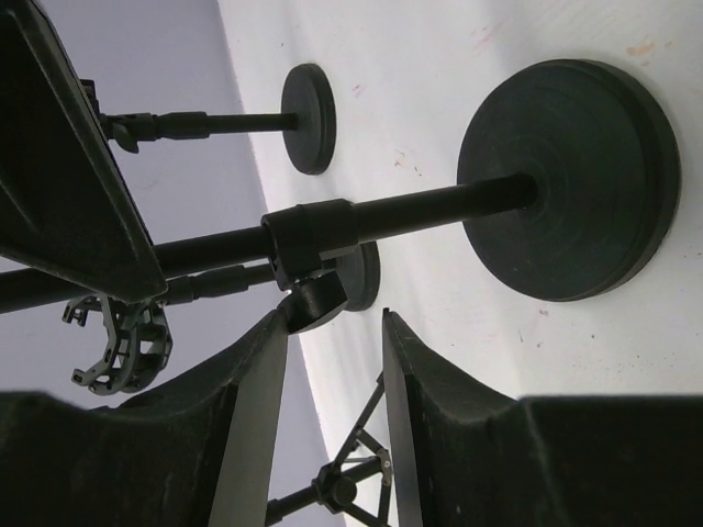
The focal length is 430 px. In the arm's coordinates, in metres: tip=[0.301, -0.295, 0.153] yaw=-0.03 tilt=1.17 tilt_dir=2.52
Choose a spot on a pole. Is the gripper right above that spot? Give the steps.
Pole: at (428, 209)
Where the gripper would land: (335, 322)
Gap right in the picture ≈ -0.015 m (measured in the arm's xy plane; from this camera angle, the point appears right of the landing spot)
Gap up in the picture ≈ 0.033 m
Picture right, in the arm's axes = (cos(yaw), sin(yaw)) = (cos(-0.03), sin(-0.03)) = (1.000, -0.030)
Picture up, in the arm's axes = (-sin(yaw), cos(yaw)) = (0.030, 1.000)
Move = gap right × picture right + gap up × picture up = -0.015 × (1.000, -0.030) + 0.033 × (0.030, 1.000) = (-0.014, 0.033) m
Goal = tip + move = (0.301, -0.295) + (-0.014, 0.033) = (0.287, -0.262) m
Length of the move = √((-0.014)² + 0.033²) = 0.036 m
Lined up (within 0.02 m)? 0.036 ≥ 0.02, so no
